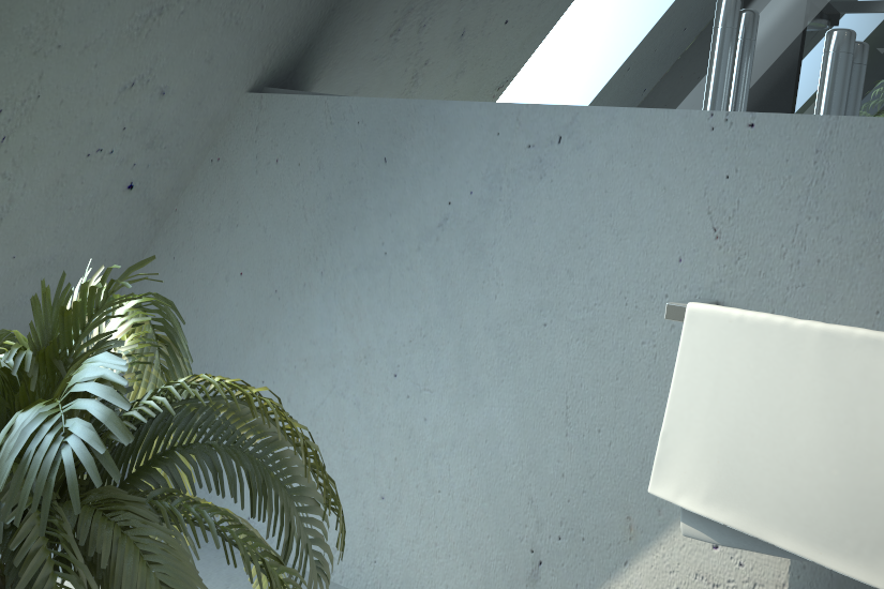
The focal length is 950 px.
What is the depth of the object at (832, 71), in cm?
175.1
